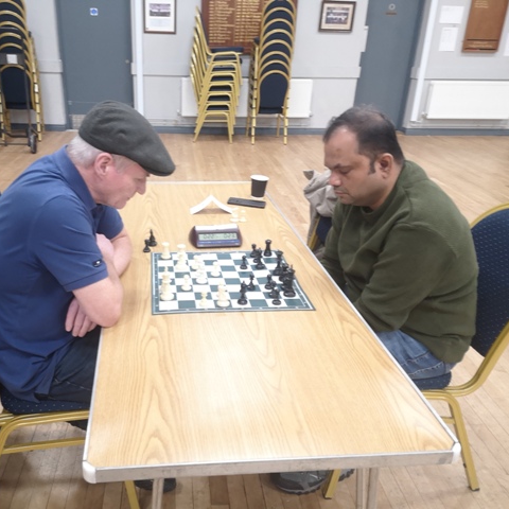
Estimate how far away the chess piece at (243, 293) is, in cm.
161.7
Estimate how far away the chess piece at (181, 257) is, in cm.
185.0
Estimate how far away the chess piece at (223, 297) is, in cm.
160.8
